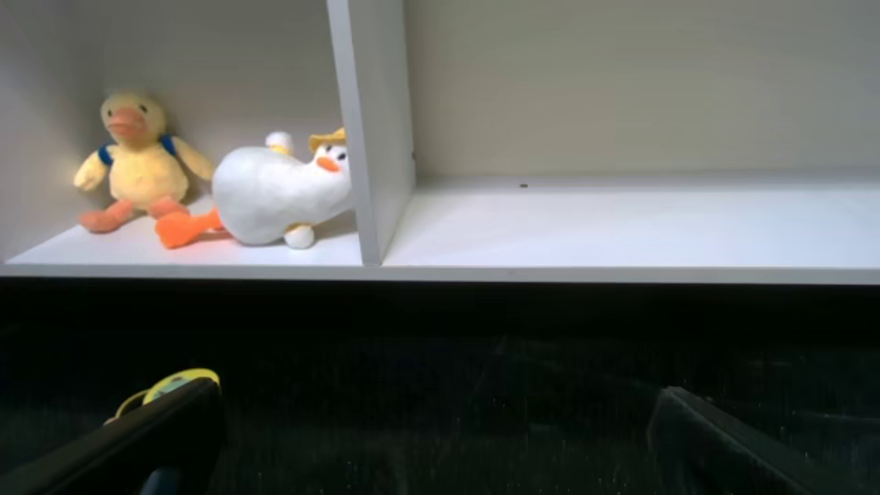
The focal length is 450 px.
(1) Reading the objects left to right like words in a sentence, does the yellow duck located at x=139, y=160 come after or before the white duck located at x=279, y=194?
Solution: before
(2) If air were blown at the yellow duck located at x=139, y=160 from the outside inward toward the photo's middle, which way would the yellow duck located at x=139, y=160 be pushed, right or left?
Solution: right
(3) Which way does the white duck located at x=279, y=194 travel if it's shoved outward, away from the photo's middle, right or left?
Solution: left
